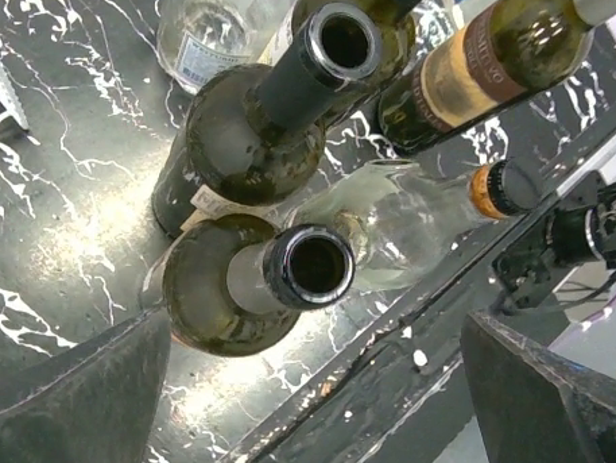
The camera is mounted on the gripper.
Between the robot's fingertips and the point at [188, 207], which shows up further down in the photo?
The robot's fingertips

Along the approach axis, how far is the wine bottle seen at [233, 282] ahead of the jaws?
5.1 centimeters

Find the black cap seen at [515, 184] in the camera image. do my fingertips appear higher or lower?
Lower

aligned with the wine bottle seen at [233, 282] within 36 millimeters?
No

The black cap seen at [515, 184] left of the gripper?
No

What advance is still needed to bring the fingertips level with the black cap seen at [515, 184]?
10.8 centimeters

